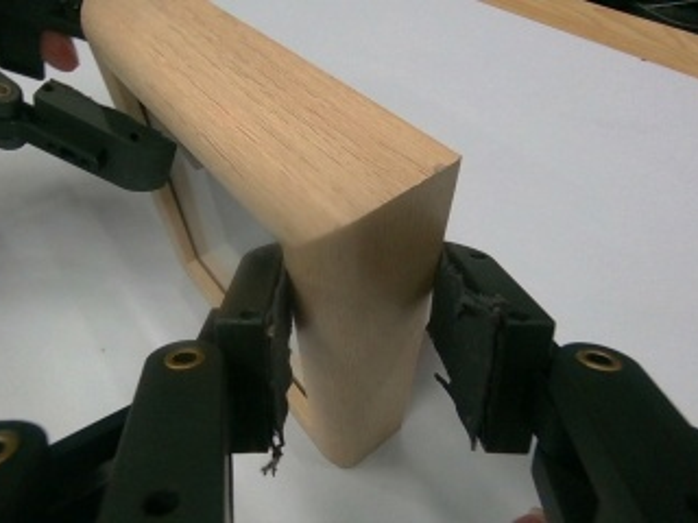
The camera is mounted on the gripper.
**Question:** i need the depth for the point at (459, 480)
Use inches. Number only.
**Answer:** 6.3

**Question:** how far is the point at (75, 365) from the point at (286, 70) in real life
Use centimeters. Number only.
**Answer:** 16.0

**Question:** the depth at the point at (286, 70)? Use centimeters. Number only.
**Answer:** 10.0

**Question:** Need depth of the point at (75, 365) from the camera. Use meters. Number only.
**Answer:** 0.190

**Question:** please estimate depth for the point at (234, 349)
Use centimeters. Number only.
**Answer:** 7.0

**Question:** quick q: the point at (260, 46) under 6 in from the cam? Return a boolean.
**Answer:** True

